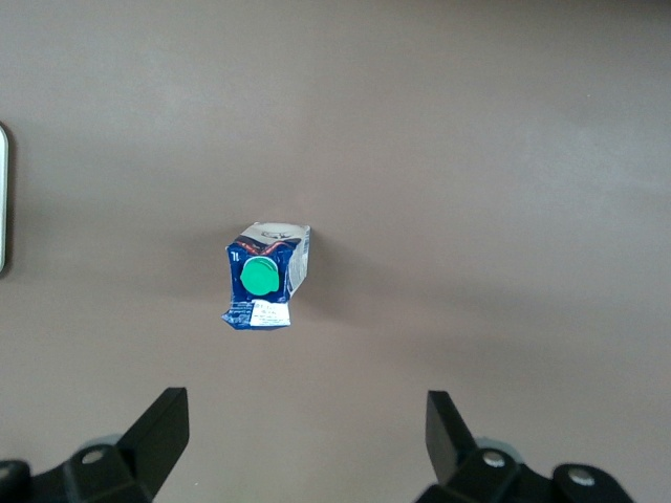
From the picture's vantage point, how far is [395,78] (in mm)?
509

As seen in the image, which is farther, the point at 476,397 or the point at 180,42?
the point at 476,397

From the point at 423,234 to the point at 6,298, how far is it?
58.2cm

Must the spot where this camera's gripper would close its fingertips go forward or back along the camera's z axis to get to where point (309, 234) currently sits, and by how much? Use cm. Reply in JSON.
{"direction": "forward", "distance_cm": 37.8}

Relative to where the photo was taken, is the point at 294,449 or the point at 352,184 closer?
the point at 352,184

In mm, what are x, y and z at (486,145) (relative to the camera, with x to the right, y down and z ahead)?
(193, -140, 523)

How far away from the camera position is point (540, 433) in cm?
59.8

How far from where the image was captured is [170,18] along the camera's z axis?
1.626ft

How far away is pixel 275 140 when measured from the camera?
0.52m

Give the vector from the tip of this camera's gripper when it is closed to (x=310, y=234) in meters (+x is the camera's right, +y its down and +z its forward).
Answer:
(-0.026, -0.085, 0.381)

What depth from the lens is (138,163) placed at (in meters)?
0.53

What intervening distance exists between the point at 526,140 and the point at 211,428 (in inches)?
23.48

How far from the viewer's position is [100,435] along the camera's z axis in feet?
1.96

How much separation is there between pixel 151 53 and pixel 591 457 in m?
0.84

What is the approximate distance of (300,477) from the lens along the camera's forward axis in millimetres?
612

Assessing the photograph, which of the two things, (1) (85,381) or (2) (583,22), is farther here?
(1) (85,381)

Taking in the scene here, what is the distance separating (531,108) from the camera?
515 mm

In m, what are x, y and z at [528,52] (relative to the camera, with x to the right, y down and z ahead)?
(0.239, -0.251, 0.503)

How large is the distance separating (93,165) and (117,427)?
0.38 meters

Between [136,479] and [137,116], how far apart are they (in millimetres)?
510

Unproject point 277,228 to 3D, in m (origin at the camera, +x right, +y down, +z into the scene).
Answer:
(-0.075, -0.030, 0.500)

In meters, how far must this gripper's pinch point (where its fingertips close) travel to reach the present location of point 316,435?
0.48

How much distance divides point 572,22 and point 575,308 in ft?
1.22

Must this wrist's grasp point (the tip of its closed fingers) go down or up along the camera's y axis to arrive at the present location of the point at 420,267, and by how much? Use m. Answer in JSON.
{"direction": "up", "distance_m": 0.040}

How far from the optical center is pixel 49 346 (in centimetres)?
57.3
